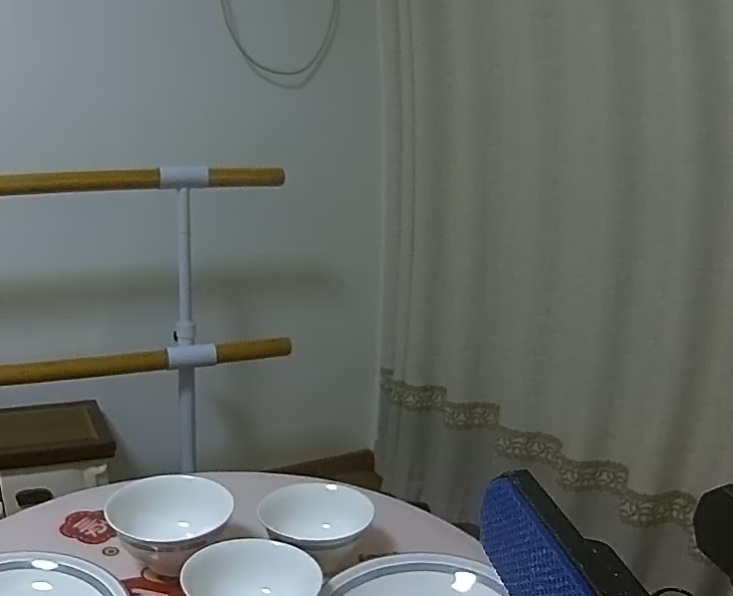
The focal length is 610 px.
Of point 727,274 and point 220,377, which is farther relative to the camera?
point 220,377

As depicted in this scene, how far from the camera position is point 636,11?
1.18 metres

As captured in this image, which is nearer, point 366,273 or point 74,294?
point 74,294

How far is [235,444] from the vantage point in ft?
6.35

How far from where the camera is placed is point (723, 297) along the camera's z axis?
1082 millimetres

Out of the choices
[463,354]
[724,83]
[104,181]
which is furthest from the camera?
[463,354]

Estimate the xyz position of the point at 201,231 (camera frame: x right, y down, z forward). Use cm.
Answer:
(-48.0, -19.5, 182.8)

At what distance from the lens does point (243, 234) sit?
190.0 cm

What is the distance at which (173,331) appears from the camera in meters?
1.76

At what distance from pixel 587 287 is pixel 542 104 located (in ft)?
1.48

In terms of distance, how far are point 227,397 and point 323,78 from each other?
3.510ft

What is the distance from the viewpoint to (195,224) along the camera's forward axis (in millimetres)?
1817

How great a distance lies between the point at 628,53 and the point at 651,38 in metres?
0.07

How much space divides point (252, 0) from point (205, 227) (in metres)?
0.76

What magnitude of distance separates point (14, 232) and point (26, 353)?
33.4 cm

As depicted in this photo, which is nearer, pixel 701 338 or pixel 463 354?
pixel 701 338

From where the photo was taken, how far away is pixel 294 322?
200.5cm

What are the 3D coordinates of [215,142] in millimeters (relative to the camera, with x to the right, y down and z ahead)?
(-441, -469, 1842)

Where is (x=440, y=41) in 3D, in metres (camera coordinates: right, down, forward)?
(0.254, -0.763, 1.830)

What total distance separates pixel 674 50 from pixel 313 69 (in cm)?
122.3

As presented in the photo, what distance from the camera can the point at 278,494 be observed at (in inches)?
23.52

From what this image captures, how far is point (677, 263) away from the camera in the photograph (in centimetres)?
117.6

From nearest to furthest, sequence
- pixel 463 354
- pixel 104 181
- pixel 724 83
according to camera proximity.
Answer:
pixel 724 83 → pixel 104 181 → pixel 463 354
